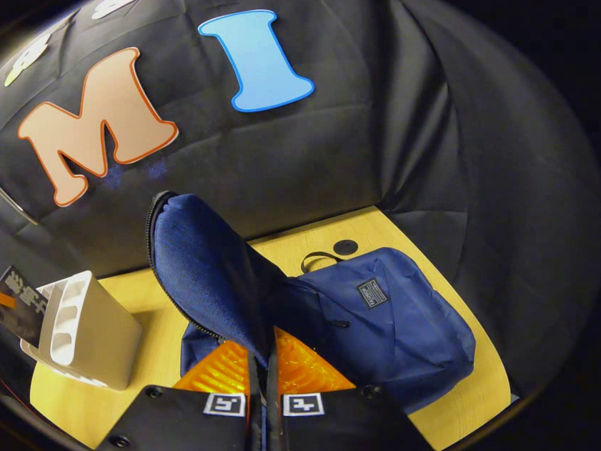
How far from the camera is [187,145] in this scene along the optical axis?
1.191ft

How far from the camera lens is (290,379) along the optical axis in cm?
8.0

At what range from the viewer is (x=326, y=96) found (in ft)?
1.23

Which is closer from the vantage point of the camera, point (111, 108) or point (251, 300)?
point (251, 300)

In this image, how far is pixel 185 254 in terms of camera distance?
103 millimetres

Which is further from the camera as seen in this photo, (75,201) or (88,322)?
(75,201)

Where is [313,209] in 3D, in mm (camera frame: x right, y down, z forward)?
(30, -43, 526)

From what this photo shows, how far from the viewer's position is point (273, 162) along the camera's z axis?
0.43m

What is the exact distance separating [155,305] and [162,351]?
150 millimetres

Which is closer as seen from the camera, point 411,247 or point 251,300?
point 251,300

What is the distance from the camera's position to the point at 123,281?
0.51m

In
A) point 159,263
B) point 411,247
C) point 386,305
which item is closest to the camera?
point 159,263

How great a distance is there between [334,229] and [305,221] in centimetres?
7.2

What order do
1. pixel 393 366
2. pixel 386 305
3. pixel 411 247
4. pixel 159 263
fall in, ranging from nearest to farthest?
1. pixel 159 263
2. pixel 393 366
3. pixel 386 305
4. pixel 411 247

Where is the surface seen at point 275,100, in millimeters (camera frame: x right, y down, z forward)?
(-36, -259, 357)

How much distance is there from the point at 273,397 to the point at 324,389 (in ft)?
0.07

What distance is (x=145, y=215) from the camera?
0.42m

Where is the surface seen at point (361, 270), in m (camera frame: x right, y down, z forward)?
(0.107, 0.086, 0.375)

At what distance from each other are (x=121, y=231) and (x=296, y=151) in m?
0.46

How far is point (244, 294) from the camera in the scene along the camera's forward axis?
117 mm

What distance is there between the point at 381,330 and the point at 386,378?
8.2 cm

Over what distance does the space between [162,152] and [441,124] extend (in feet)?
2.08

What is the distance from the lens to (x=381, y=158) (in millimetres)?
488
